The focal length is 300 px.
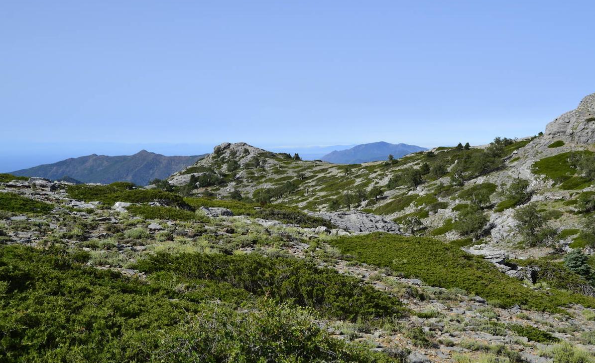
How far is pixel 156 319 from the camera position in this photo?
8.95 meters

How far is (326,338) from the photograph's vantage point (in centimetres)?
769

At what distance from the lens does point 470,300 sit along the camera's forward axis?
14.4 m

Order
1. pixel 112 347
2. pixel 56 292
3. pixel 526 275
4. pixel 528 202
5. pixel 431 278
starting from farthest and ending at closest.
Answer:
pixel 528 202 → pixel 526 275 → pixel 431 278 → pixel 56 292 → pixel 112 347

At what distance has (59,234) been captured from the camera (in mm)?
17167

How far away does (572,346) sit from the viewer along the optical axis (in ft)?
29.4

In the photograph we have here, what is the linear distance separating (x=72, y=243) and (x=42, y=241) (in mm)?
1249

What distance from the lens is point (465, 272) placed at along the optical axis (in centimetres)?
1836

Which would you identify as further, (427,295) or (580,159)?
(580,159)

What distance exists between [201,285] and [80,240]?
382 inches

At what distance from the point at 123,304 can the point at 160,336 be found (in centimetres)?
301

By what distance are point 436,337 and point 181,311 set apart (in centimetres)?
834

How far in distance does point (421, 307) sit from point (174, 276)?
10.7m

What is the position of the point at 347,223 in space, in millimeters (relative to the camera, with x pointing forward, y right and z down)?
(42432, 7043, 5881)

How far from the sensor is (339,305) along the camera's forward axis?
11.6 m

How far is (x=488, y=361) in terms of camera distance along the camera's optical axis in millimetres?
7597

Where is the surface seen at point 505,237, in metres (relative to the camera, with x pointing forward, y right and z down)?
(56.88, 39.26, 10.53)

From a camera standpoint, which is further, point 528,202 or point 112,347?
point 528,202

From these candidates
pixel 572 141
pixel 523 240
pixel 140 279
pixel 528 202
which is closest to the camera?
pixel 140 279

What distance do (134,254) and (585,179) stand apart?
78494mm

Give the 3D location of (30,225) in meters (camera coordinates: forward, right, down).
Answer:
(17.91, -15.81, 2.62)

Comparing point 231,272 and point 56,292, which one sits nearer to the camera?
point 56,292

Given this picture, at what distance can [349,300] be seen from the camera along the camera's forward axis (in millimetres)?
11950
